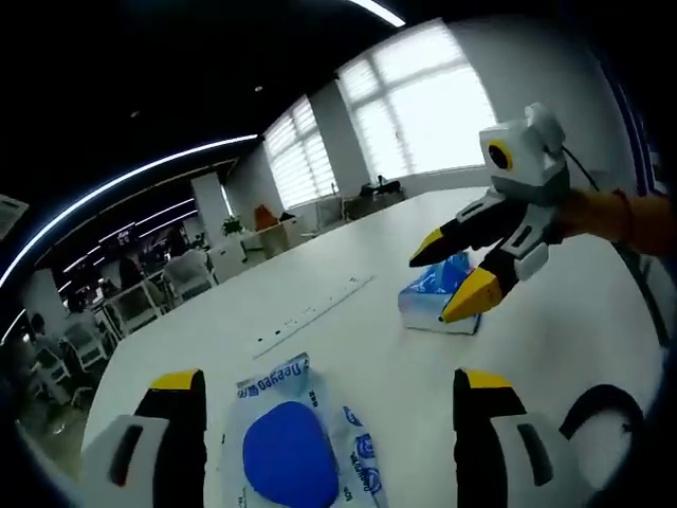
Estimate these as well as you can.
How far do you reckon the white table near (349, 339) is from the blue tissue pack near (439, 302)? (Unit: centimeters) 13.3 cm
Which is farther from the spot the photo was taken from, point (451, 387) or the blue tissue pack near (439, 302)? The blue tissue pack near (439, 302)
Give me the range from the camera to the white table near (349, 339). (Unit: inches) 11.9 in
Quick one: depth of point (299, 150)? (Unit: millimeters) 3405 mm
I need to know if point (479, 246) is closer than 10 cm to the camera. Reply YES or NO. NO
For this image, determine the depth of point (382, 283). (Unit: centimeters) 43.1 cm
